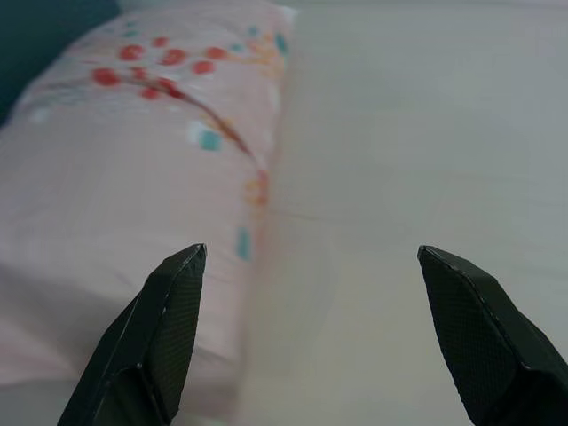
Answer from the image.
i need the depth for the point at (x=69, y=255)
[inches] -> around 11.6 inches
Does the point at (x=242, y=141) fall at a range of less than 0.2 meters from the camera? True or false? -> false
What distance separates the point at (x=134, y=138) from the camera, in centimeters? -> around 37.1 centimeters
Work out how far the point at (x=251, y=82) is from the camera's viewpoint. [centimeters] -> around 46.9 centimeters
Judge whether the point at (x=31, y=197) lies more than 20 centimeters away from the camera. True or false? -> true
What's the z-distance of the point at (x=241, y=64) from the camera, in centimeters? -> around 47.9 centimeters
